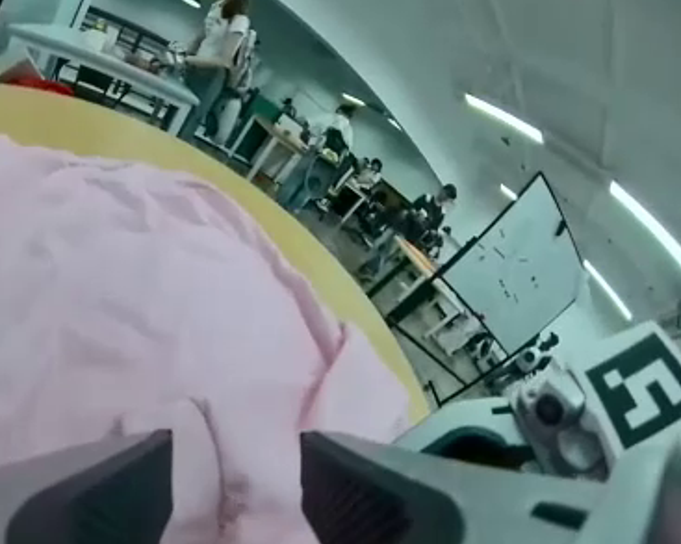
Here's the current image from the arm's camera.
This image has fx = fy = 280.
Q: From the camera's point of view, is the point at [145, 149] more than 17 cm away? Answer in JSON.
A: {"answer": true}
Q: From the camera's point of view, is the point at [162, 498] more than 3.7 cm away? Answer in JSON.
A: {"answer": true}
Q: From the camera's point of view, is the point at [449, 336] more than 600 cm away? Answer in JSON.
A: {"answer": false}
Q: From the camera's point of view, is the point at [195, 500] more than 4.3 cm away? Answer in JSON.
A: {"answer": true}
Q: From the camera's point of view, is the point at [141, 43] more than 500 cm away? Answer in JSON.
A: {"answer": false}
